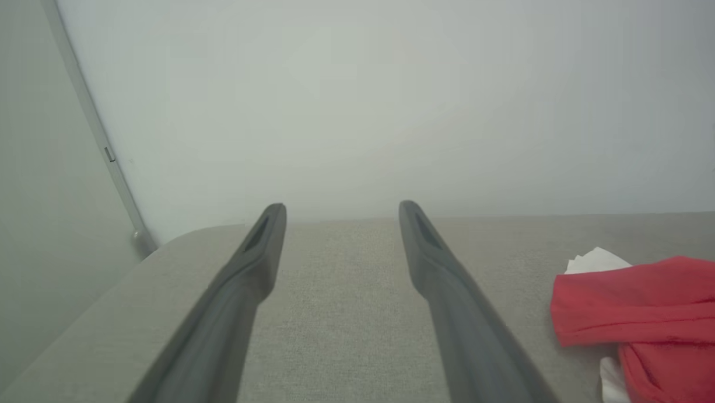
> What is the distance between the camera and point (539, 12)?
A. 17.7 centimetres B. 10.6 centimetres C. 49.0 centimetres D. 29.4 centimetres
C
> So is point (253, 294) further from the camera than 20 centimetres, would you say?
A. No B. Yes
A
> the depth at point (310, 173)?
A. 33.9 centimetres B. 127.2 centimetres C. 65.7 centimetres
C
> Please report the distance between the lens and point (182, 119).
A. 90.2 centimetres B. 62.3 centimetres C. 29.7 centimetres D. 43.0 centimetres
B
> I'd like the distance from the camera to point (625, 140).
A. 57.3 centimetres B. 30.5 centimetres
A
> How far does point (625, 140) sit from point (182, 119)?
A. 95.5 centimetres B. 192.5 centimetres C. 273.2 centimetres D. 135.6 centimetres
A
